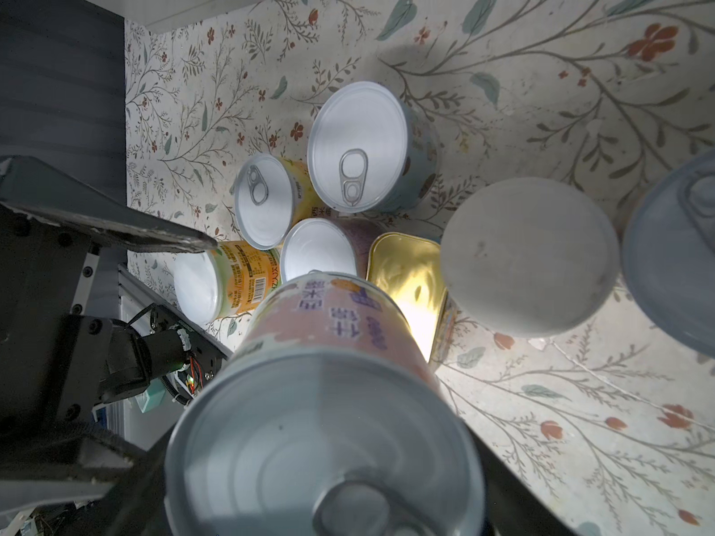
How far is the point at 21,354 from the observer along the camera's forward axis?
119 mm

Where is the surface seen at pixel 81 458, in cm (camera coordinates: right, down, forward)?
(-12.5, 8.2, 12.4)

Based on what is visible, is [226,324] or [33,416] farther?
[226,324]

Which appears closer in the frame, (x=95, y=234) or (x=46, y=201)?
(x=46, y=201)

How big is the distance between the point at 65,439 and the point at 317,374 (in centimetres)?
14.7

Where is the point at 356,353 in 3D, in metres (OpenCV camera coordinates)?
(-0.001, 0.017, 0.064)

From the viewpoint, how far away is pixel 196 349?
436 mm

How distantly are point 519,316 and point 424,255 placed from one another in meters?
0.062

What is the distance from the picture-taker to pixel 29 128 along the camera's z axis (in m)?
0.444

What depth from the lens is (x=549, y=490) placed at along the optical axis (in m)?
0.213

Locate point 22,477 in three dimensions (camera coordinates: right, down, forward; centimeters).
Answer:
(-11.4, 6.7, 9.0)

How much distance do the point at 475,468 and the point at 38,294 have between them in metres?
0.185

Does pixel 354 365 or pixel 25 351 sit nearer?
pixel 354 365

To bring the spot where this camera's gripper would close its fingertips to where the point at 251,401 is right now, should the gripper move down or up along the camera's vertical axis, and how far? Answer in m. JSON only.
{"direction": "up", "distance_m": 0.022}

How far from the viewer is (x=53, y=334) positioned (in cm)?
13.2

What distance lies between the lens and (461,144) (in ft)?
0.709

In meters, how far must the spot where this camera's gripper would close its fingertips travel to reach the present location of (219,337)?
0.373

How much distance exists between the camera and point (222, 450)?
6.5cm

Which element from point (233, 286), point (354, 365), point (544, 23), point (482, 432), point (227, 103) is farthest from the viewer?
point (227, 103)

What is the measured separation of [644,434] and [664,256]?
0.114m

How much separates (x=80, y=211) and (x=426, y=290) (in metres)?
0.177

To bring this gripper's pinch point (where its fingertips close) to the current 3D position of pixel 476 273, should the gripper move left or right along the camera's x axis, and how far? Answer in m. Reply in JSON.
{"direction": "right", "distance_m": 0.068}

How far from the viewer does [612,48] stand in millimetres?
173

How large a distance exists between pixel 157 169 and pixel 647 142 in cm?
57.3

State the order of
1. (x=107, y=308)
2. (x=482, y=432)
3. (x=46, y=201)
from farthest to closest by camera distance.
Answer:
(x=107, y=308) → (x=482, y=432) → (x=46, y=201)

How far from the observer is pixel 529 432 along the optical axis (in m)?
0.215

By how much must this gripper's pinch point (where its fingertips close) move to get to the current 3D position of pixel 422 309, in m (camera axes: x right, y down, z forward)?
(0.052, -0.024, 0.100)
